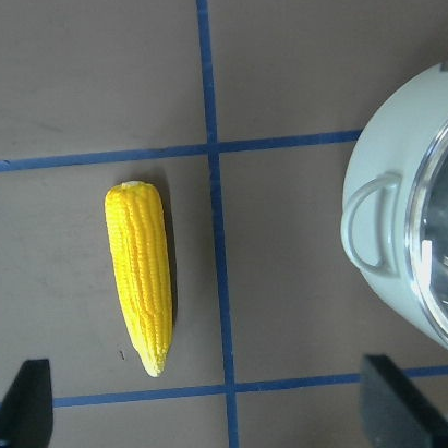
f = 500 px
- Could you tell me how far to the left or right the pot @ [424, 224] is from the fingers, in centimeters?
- 16.1 cm to the right
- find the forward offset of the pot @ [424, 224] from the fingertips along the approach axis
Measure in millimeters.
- 175 mm
